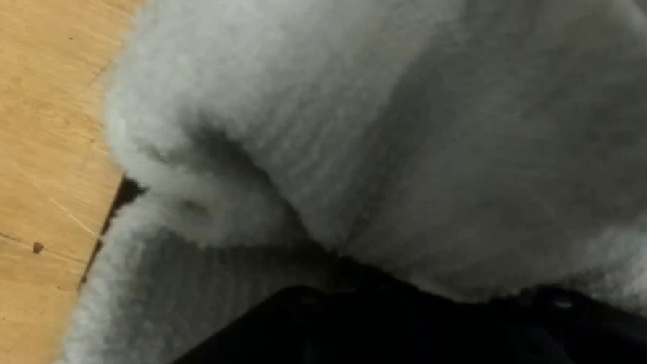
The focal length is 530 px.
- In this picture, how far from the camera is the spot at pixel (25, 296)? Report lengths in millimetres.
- Approximately 264 millimetres.
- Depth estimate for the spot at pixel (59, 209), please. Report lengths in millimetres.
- That's 251 millimetres.
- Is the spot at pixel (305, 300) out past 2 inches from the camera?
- Yes
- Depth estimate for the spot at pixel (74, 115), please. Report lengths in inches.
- Estimated at 9.3 inches.
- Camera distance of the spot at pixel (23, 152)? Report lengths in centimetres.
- About 23.9 centimetres from the camera.
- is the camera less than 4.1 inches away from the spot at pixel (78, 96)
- No
